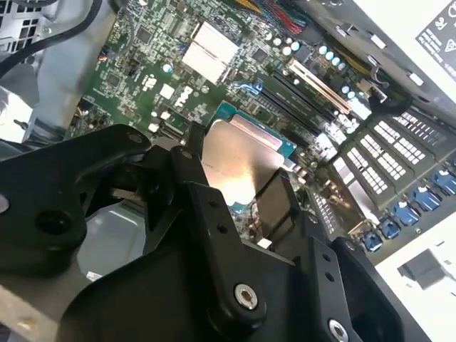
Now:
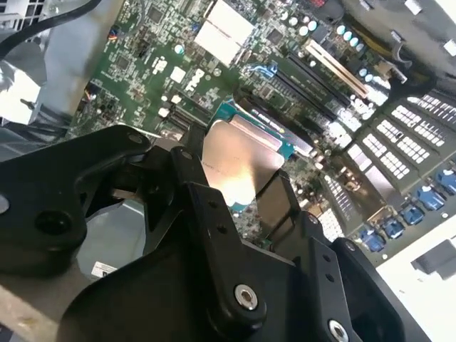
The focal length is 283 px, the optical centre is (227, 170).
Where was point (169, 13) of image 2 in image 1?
[157, 34]
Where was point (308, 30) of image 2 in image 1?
[292, 50]
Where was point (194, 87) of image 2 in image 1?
[183, 103]
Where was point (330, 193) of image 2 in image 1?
[315, 204]
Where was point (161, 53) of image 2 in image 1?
[150, 71]
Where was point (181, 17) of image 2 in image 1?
[169, 38]
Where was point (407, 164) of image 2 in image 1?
[386, 180]
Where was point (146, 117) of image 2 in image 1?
hidden
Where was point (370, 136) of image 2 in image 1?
[354, 150]
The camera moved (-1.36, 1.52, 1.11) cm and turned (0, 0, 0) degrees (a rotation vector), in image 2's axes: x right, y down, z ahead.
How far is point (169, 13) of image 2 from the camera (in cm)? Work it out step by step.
In image 1: (157, 34)
Lens distortion: small
Corrected for the turn = (157, 34) rotated by (0, 0, 0) degrees = (157, 34)
Parallax in y = 34 − 13 = 21 px
Pixels from centre = 34 − 170 = -136 px
Depth = (focal length × move down − pixels from centre × move ahead) / parallax = (283 × 1.52 − (-136) × 1.11) / 21 = (430.16 − (-150.96)) / 21 = 581.12 / 21 = 27.7 cm
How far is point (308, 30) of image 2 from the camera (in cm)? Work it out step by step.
In image 1: (292, 50)
Lens distortion: small
Corrected for the turn = (292, 50) rotated by (0, 0, 0) degrees = (292, 50)
Parallax in y = 50 − 30 = 20 px
Pixels from centre = 50 − 170 = -120 px
Depth = (focal length × move down − pixels from centre × move ahead) / parallax = (283 × 1.52 − (-120) × 1.11) / 20 = (430.16 − (-133.2)) / 20 = 563.36 / 20 = 28.2 cm
